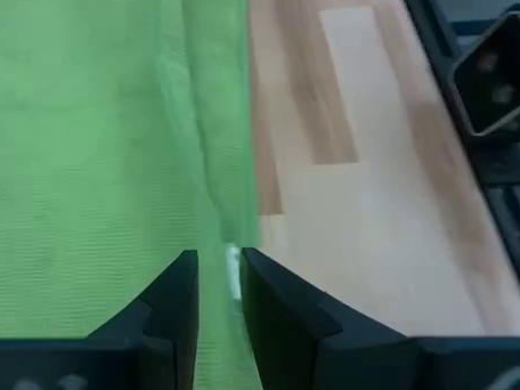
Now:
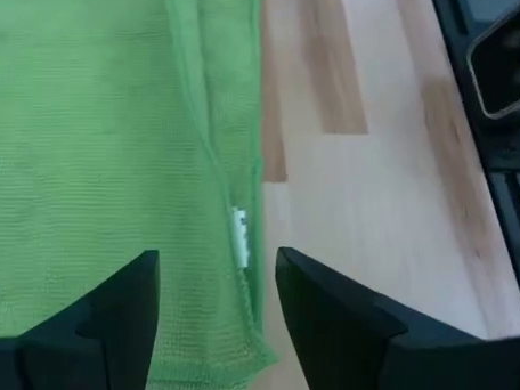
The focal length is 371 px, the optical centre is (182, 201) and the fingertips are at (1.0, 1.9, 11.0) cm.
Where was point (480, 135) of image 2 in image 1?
[473, 152]
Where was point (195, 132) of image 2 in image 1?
[191, 176]
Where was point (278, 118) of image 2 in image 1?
[271, 153]
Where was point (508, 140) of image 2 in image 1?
[499, 155]
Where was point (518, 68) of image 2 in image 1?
[495, 89]
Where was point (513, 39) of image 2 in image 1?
[486, 63]
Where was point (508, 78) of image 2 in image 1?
[487, 99]
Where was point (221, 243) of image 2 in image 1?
[216, 277]
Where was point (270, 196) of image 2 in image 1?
[267, 229]
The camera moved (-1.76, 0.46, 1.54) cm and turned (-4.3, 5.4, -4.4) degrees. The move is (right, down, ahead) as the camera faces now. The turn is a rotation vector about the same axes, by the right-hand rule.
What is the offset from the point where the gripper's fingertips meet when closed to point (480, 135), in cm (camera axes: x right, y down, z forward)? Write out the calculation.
In image 1: (473, 152)
Lens distortion: small
Without the rotation = (473, 152) rotated by (4.3, -5.4, 4.4) degrees = (427, 148)
Parallax in x = 427 - 480 = -53 px
Pixels from centre = 427 - 182 = 245 px
Depth = (focal length * move right - pixels from centre * move ahead) / parallax = (371 * (-1.76) - 245 * 1.54) / (-53) = (-652.96 - 377.3) / (-53) = -1030.26 / (-53) = 19.4 cm
Right of the camera ≈ 15.9 cm
Down from the camera ≈ -3.5 cm
Offset = (right, down, depth) - fingertips = (15.9, -3.5, 19.4) - (1.0, 1.9, 11.0) = (14.9, -5.4, 8.4) cm
Between the fingers? no
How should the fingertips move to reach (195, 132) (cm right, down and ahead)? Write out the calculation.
In image 1: (191, 176)
Lens distortion: small
Without the rotation = (191, 176) rotated by (4.3, -5.4, 4.4) degrees = (159, 147)
Parallax in x = 159 - 195 = -36 px
Pixels from centre = 159 - 182 = -23 px
Depth = (focal length * move right - pixels from centre * move ahead) / parallax = (371 * (-1.76) - (-23) * 1.54) / (-36) = (-652.96 - (-35.42)) / (-36) = -617.54 / (-36) = 17.2 cm
Right of the camera = (x - centre x) * depth / focal length = (195 - 182) * 17.2 / 371 = 0.6 cm
Down from the camera = (y - centre y) * depth / focal length = (132 - 201) * 17.2 / 371 = -3.2 cm
Offset = (right, down, depth) - fingertips = (0.6, -3.2, 17.2) - (1.0, 1.9, 11.0) = (-0.4, -5.1, 6.2) cm
Between the fingers? no
